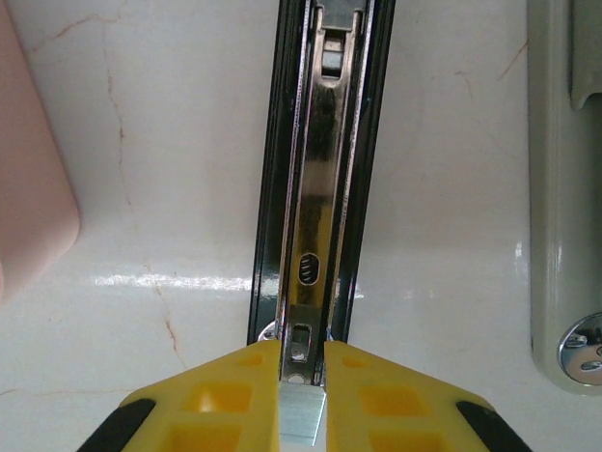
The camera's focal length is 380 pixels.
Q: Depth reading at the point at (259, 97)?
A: 11.9 cm
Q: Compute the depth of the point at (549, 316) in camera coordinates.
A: 12.8 cm
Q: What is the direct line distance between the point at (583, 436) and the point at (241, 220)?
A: 15.7 cm
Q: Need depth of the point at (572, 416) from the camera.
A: 14.7 cm
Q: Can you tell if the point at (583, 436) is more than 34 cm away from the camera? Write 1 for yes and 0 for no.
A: 0
